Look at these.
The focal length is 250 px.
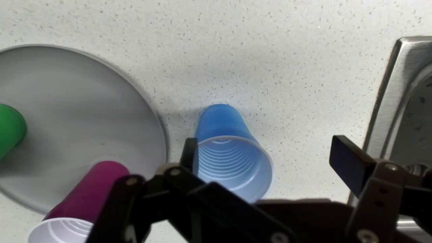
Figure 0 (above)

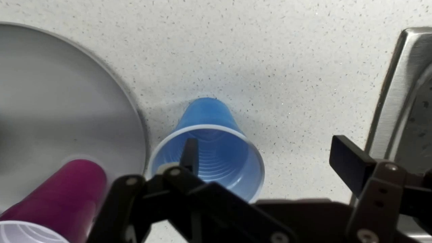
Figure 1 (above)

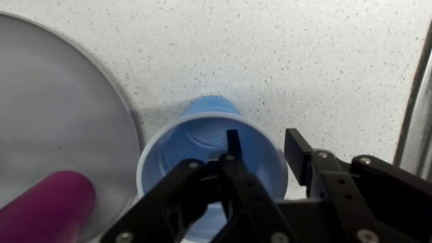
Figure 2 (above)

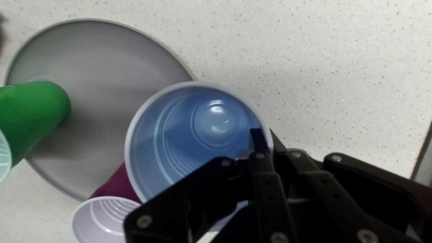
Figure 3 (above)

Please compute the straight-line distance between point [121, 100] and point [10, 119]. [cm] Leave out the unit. 11.7
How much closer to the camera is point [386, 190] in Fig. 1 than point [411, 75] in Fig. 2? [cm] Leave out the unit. 16.3
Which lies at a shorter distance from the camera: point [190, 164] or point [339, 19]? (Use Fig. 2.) point [190, 164]
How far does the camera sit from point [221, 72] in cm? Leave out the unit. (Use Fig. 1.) 28.3
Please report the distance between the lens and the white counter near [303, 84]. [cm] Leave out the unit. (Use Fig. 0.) 31.8
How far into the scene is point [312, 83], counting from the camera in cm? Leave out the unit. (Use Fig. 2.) 25.3
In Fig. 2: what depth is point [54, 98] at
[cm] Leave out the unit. 24.9
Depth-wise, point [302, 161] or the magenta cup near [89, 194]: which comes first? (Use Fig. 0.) magenta cup near [89, 194]
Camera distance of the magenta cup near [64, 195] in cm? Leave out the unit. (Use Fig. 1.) 25.1
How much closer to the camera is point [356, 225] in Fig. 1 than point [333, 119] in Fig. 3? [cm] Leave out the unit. 24.6
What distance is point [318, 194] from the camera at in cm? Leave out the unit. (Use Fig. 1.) 35.1
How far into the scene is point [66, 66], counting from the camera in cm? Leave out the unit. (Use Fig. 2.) 24.0
